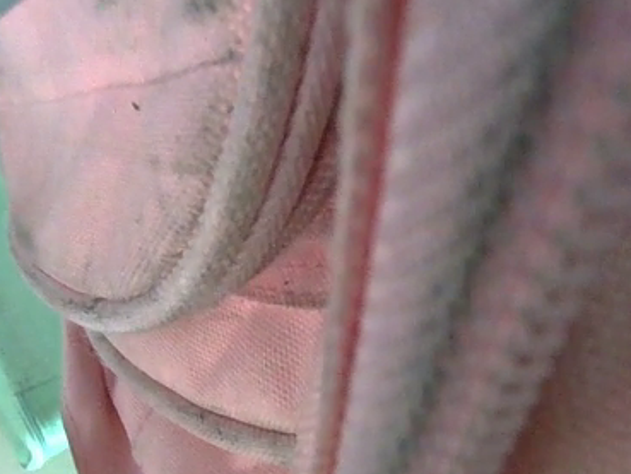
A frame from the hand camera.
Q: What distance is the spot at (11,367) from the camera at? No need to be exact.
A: 56 centimetres
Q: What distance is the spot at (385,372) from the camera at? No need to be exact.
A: 6 centimetres
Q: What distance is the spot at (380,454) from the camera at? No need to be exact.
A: 6 centimetres
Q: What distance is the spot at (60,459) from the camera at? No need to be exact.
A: 78 centimetres
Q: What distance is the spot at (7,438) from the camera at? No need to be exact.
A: 74 centimetres
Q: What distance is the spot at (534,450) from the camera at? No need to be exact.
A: 6 centimetres
